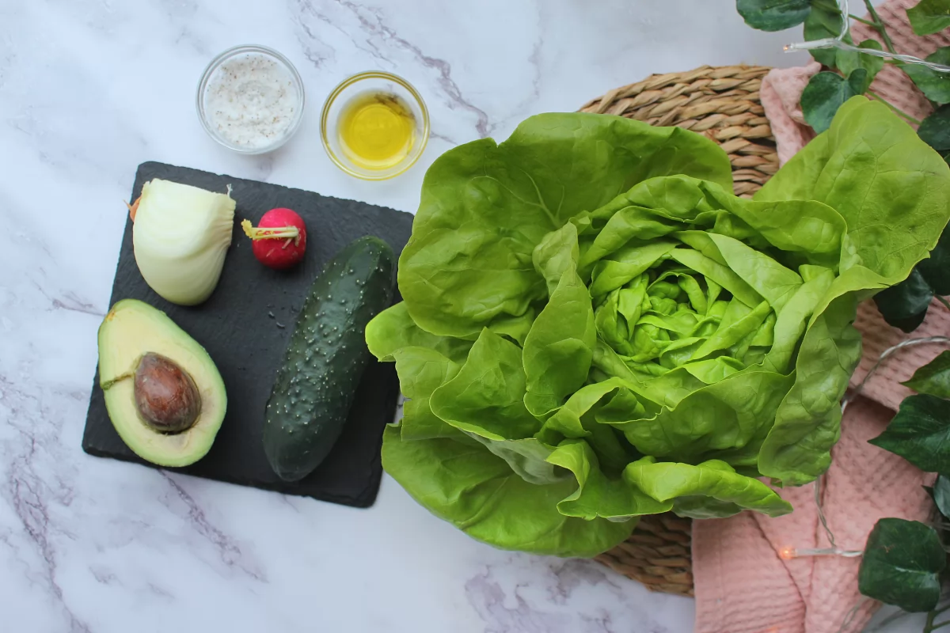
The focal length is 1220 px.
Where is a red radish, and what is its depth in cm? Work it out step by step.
Pixel: (277, 238)
Opposite edges: (244, 220), (302, 253)
Span in pixels = sqrt((302 - 244)^2 + (253 - 220)^2) = 67 px
True span: about 3.8 cm
Depth = focal length * true span / span in pixels = 1220 * 3.8 / 67 = 69.2 cm
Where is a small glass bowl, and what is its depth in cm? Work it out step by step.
Pixel: (210, 75)
Opposite edges: (203, 74), (299, 123)
Span in pixels = sqrt((299 - 203)^2 + (123 - 74)^2) = 108 px
True span: about 6.4 cm
Depth = focal length * true span / span in pixels = 1220 * 6.4 / 108 = 72.3 cm
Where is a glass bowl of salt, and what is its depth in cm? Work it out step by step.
Pixel: (251, 99)
Opposite edges: (237, 47), (264, 153)
Span in pixels = sqrt((264 - 237)^2 + (153 - 47)^2) = 109 px
True span: about 6.6 cm
Depth = focal length * true span / span in pixels = 1220 * 6.6 / 109 = 73.9 cm
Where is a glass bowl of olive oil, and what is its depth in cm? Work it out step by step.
Pixel: (374, 125)
Opposite edges: (331, 160), (417, 91)
Span in pixels = sqrt((417 - 331)^2 + (160 - 91)^2) = 110 px
True span: about 6.6 cm
Depth = focal length * true span / span in pixels = 1220 * 6.6 / 110 = 73.2 cm
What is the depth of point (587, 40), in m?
0.737
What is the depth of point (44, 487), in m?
0.734
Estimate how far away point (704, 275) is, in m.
0.597
